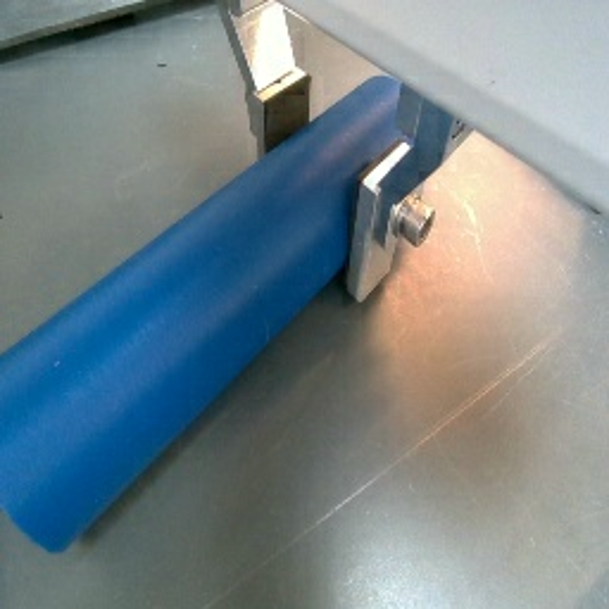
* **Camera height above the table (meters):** 0.115
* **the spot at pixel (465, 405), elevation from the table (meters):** 0.000
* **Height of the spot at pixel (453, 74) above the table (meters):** 0.083
